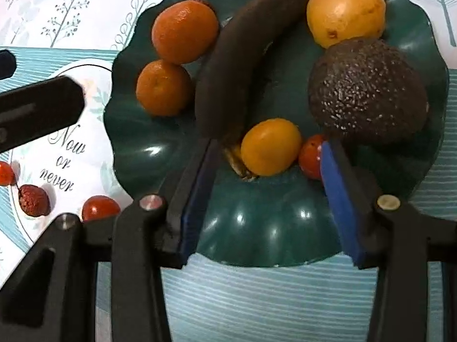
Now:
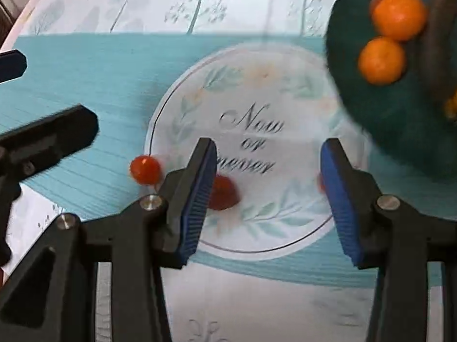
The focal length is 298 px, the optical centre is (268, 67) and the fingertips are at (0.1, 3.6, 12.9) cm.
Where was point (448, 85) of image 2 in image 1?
[236, 126]
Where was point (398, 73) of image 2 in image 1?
[180, 104]
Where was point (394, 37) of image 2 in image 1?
[171, 59]
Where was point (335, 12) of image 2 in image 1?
[141, 24]
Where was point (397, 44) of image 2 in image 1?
[176, 67]
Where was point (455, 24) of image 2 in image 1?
[296, 28]
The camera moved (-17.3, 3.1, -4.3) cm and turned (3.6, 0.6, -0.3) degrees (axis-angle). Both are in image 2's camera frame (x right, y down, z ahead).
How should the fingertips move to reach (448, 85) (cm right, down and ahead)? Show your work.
Same point in image 1: (236, 126)
Lens distortion: too large to triangulate
Depth: about 21.4 cm
Right of the camera: about 14.9 cm
Down from the camera: about 1.4 cm
From the fingertips = (right, down, depth) - fingertips = (14.9, 1.4, 21.4) - (0.1, 3.6, 12.9) = (14.8, -2.2, 8.5) cm
Would closing now pinch that exact spot? no
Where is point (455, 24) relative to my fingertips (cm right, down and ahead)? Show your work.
Same point in image 1: (296, 28)
Lens distortion: too large to triangulate
Depth: about 26.5 cm
Right of the camera: about 19.6 cm
Down from the camera: about -4.6 cm
From the fingertips = (right, down, depth) - fingertips = (19.6, -4.6, 26.5) - (0.1, 3.6, 12.9) = (19.5, -8.2, 13.6) cm
Would closing now pinch that exact spot? no
